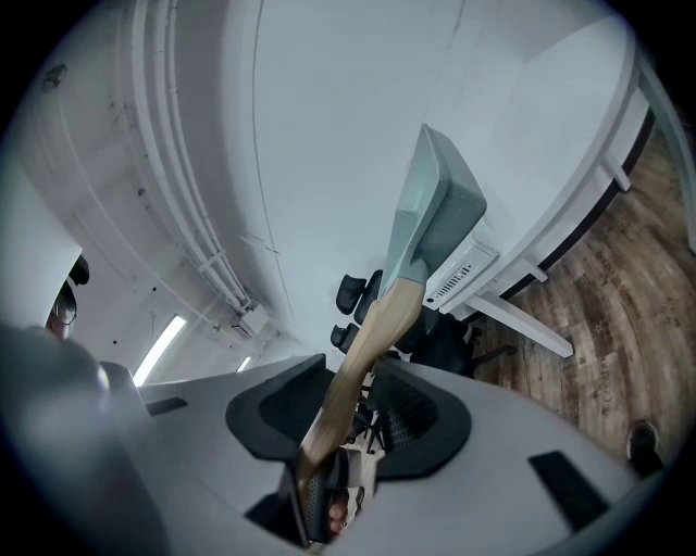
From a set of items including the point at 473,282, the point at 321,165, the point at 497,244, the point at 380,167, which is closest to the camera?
the point at 497,244

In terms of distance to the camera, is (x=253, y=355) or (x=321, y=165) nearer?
(x=321, y=165)

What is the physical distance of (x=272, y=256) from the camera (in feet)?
7.004

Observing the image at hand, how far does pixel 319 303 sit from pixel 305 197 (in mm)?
1728

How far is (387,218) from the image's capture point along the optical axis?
1.048 metres

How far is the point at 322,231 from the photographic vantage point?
4.609 feet

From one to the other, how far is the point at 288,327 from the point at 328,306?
119.14 inches

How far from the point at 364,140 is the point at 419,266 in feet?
3.199

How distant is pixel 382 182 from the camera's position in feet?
2.900

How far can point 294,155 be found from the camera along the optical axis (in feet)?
3.155

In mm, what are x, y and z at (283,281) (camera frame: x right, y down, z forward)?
(-1072, 94, 2562)

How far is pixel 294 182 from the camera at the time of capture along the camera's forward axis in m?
1.138

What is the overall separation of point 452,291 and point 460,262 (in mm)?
106

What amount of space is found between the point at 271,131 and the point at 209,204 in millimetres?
1874

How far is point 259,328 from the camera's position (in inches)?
161.69

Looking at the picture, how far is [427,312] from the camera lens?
2.795 feet

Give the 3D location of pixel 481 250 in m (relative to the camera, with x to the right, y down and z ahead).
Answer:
(0.285, -0.056, 0.292)

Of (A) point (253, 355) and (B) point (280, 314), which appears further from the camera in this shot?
(A) point (253, 355)

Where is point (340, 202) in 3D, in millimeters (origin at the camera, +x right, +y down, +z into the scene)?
(-56, -528, 1106)

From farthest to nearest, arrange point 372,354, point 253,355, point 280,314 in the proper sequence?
1. point 253,355
2. point 280,314
3. point 372,354

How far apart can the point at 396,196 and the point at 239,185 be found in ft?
5.201

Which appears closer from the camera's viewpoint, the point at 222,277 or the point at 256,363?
the point at 222,277

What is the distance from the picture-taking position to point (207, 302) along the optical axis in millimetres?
2926
